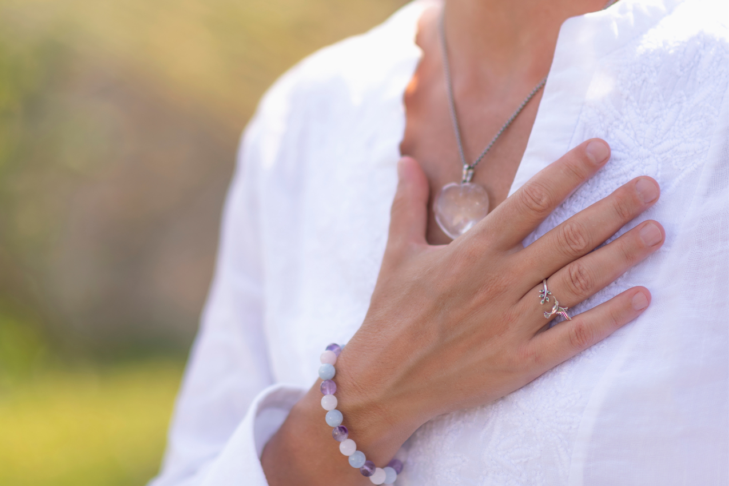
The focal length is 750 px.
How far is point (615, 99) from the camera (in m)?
0.31
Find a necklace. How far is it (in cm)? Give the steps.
Position in the image: (466, 192)
Edge pixels: (444, 15), (461, 234)
Span in the image = √((461 - 444)² + (234 - 15)²) = 220 px
Actual span ≈ 10.3 cm
Depth = focal length × actual span / span in the image = 750 × 10.3 / 220 = 35.1 cm
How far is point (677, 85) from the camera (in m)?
0.30
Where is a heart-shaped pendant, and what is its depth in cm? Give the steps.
Position in the image: (460, 207)
Edge pixels: (439, 226), (482, 187)
Span in the image = √((482 - 439)² + (226 - 187)²) = 58 px
Actual span ≈ 2.7 cm
Depth = focal length × actual span / span in the image = 750 × 2.7 / 58 = 34.9 cm
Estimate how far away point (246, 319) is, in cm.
45.3
